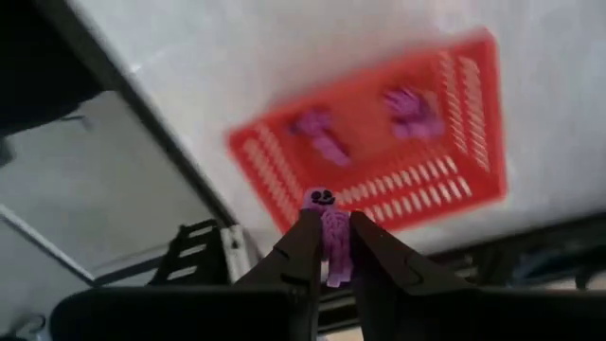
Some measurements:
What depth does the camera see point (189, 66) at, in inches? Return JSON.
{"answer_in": 8.1}
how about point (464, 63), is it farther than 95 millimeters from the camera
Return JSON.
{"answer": true}
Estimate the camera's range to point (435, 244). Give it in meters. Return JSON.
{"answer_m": 0.305}
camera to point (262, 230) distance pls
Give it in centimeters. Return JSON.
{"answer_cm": 29.3}
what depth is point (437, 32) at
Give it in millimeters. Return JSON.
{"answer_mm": 196}
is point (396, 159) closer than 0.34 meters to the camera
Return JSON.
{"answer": true}
